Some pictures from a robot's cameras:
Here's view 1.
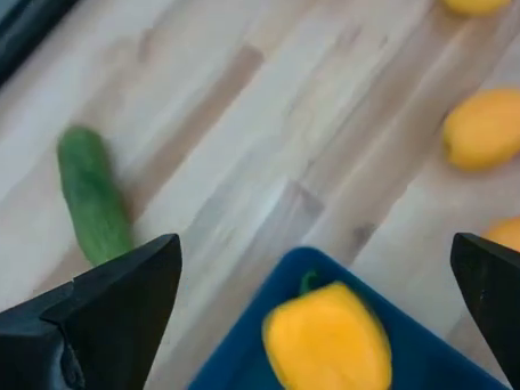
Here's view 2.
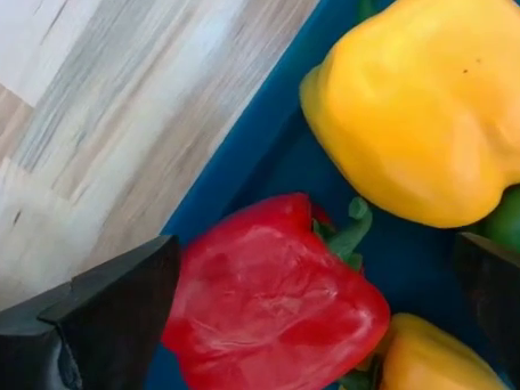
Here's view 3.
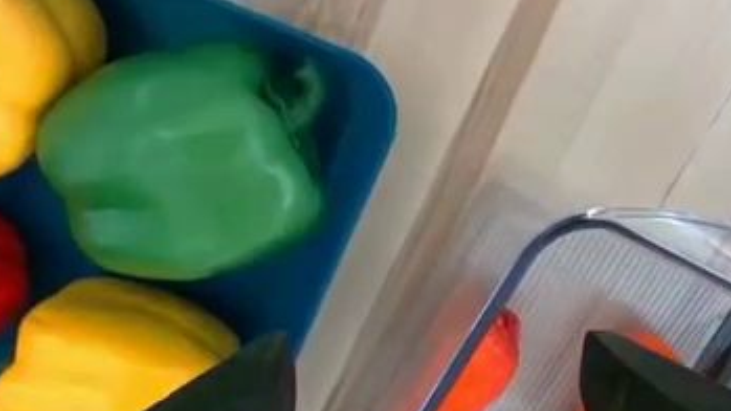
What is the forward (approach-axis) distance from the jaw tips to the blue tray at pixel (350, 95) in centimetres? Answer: 12 cm
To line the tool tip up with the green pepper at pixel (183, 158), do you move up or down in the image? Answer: up
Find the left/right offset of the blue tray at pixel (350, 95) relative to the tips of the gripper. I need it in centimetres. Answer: left 2 cm
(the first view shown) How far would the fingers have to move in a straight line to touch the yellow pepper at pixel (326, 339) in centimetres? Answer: 14 cm
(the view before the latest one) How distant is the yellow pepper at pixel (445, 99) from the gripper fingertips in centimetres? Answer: 6 cm
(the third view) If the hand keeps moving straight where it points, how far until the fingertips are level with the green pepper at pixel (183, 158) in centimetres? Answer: 9 cm
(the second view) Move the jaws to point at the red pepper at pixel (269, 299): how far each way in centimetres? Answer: left 1 cm / down 2 cm
